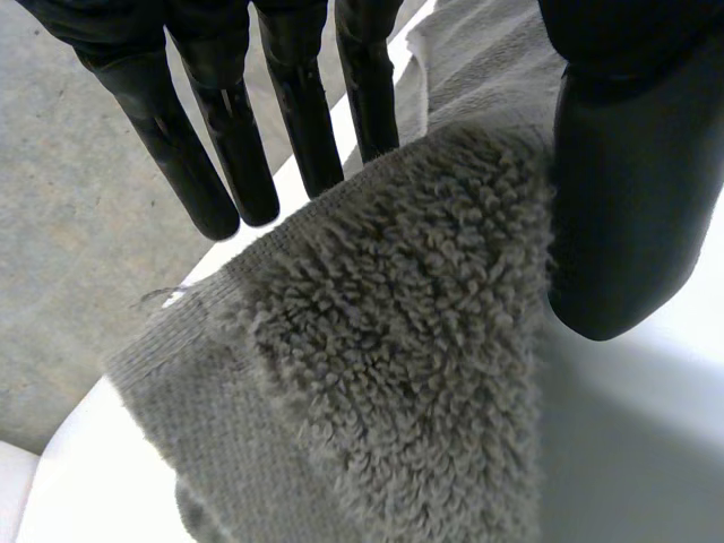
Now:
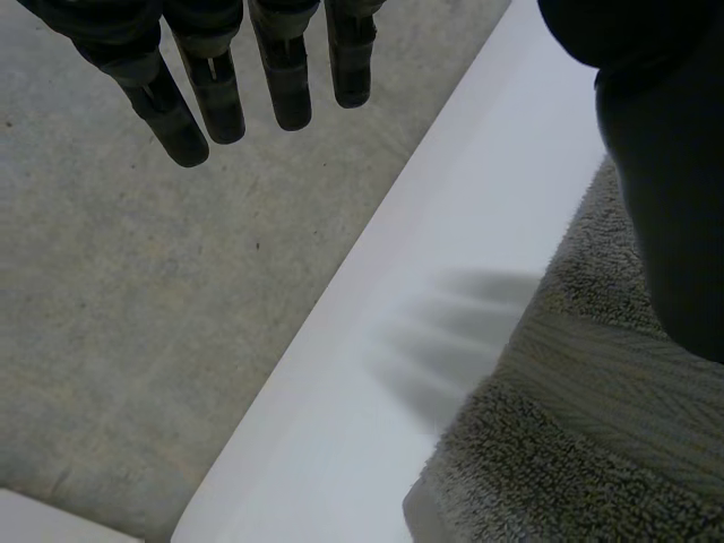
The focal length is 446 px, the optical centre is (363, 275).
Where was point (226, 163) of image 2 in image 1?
[131, 127]
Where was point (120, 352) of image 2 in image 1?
[11, 281]
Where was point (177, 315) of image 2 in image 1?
[70, 254]
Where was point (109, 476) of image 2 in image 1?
out of view
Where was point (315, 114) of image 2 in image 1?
hidden
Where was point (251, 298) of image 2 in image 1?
[142, 248]
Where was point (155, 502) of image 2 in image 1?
[33, 416]
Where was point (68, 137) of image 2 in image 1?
out of view
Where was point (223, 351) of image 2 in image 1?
[111, 291]
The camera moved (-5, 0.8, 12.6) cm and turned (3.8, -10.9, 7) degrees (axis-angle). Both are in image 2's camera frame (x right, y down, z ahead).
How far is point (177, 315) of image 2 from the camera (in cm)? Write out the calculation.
Match in image 1: (70, 254)
Lens distortion: small
Corrected for the turn = (70, 254) rotated by (-3.8, 10.9, -7) degrees = (180, 312)
Disparity in x = 180 - 177 = 3 px, too small to triangulate
Depth by eye ≈ 51.2 cm
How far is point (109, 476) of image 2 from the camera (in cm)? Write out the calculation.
Match in image 1: out of view, so can't triangulate
Depth by eye ≈ 50.1 cm
